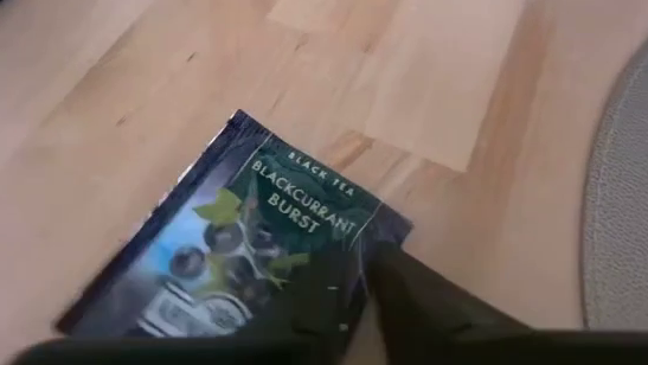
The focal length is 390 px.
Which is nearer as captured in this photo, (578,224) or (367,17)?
(578,224)

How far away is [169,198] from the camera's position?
11.0cm

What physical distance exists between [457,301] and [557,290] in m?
0.050

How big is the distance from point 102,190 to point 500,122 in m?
0.124

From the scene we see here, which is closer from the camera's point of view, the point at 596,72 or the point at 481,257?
the point at 481,257

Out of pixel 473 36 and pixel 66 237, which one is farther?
pixel 473 36

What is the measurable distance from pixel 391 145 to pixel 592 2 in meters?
0.101

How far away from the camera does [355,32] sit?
13.9cm

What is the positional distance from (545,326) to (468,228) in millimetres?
31

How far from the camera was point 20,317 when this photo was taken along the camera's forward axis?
99 mm

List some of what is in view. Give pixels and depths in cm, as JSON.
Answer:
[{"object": "table", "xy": [425, 72], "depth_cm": 13.1}, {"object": "navy tea packet", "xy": [241, 243], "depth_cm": 10.1}]

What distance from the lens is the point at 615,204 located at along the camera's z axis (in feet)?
0.363

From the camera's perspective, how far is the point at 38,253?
0.106 meters

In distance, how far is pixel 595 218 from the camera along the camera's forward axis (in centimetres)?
10.9

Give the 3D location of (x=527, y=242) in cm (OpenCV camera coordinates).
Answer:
(5.7, 1.7, 10.7)

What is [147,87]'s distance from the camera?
129 millimetres

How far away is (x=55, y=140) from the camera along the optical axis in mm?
121

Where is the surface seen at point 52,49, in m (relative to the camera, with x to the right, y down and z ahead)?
(-0.096, -0.047, 0.136)
